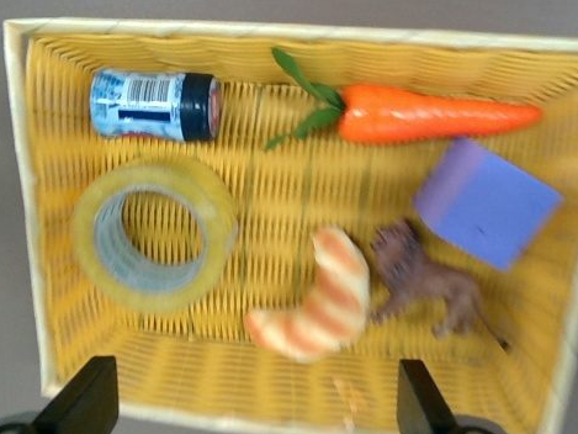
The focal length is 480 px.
(1) If a camera held a short fixed distance away must tile images to capture a whole object, which of the yellow basket at (194, 370) or the tape would need fewer tiles?
Solution: the tape
(2) If a lid made to fit the yellow basket at (194, 370) were put over the tape, would it be too small?
Solution: no
